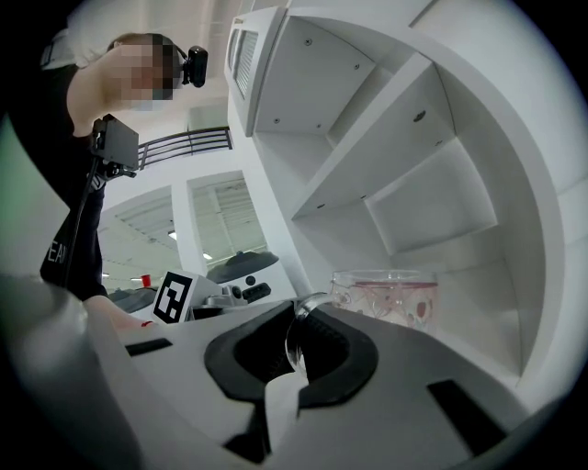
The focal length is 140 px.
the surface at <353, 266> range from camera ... 270 mm
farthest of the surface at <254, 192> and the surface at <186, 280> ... The surface at <254, 192>
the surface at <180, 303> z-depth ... 99 mm
